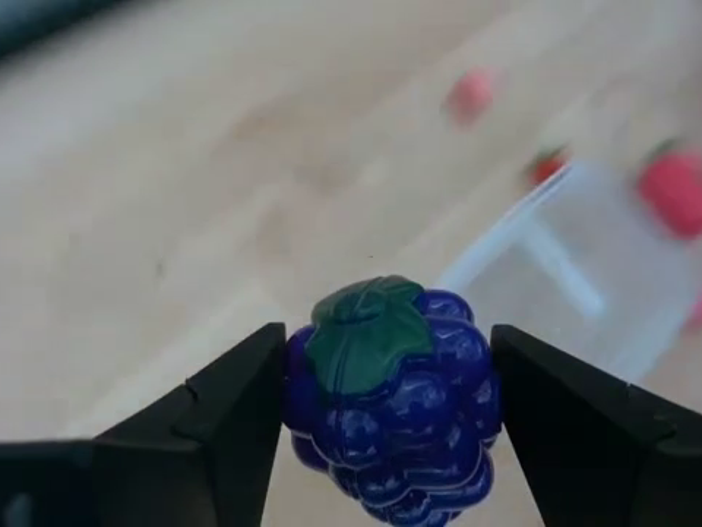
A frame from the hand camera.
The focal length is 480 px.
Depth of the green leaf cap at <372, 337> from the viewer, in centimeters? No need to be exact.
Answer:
It's about 9 cm away.
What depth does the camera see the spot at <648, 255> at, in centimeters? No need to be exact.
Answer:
37 cm from the camera.
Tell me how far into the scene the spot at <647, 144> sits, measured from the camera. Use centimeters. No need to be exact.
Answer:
Somewhere near 41 cm.
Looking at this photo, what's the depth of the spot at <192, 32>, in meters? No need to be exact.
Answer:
0.35 m, roughly.
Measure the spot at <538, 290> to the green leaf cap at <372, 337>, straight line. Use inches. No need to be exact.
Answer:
Somewhere around 11 in.
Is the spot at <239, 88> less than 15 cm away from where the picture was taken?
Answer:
No
